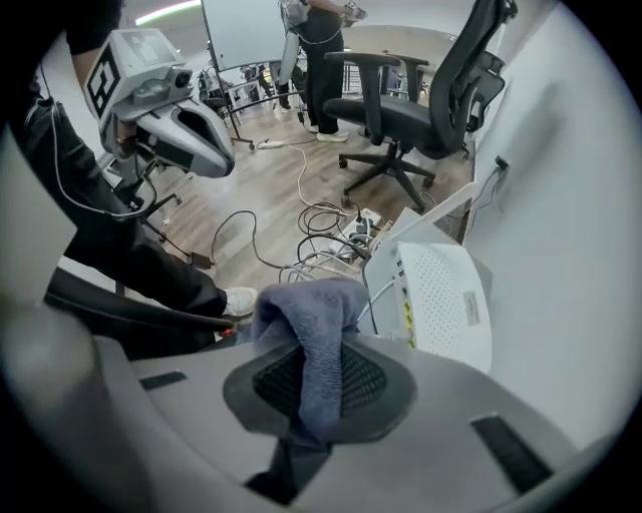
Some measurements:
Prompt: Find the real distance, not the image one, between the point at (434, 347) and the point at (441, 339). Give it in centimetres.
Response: Approx. 1.2 centimetres.

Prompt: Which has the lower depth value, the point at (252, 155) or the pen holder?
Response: No pen holder in view, so I can't say.

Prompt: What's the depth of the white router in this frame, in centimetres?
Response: Approx. 13.9 centimetres.

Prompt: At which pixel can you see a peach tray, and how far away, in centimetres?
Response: I can't find the peach tray in this picture.

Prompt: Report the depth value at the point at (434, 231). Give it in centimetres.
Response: Approx. 22.7 centimetres.

